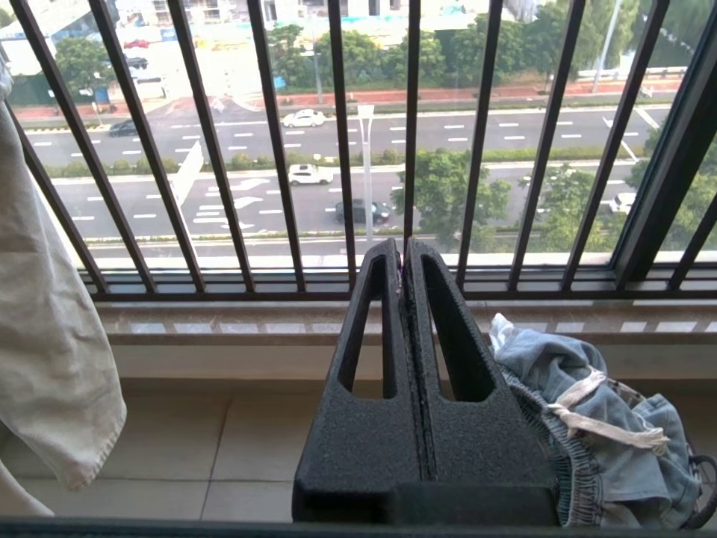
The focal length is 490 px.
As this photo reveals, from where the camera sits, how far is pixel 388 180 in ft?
3.329

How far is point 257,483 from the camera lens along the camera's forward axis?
120.6cm

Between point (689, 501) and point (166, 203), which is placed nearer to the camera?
point (689, 501)

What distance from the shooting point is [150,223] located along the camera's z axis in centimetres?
112.6

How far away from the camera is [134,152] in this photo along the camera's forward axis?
0.985 metres

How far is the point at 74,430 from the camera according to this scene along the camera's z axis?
2.465 feet

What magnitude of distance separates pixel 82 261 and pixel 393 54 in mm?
874

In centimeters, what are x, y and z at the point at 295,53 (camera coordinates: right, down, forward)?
(-10.7, -36.6, 83.0)

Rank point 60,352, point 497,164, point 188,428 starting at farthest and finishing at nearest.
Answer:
point 188,428 → point 497,164 → point 60,352

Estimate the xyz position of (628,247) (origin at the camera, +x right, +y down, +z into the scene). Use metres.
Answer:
(0.627, -0.049, 1.126)

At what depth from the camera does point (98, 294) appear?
1220mm

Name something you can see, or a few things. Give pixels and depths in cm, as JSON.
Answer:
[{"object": "garment", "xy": [596, 418], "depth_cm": 78.8}]

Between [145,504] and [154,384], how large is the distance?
1.050ft

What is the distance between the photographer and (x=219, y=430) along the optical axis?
4.289 feet

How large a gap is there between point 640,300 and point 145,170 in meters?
1.182

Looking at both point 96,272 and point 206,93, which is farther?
point 96,272

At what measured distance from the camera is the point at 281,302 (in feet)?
4.057

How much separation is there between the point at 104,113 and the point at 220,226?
0.323m
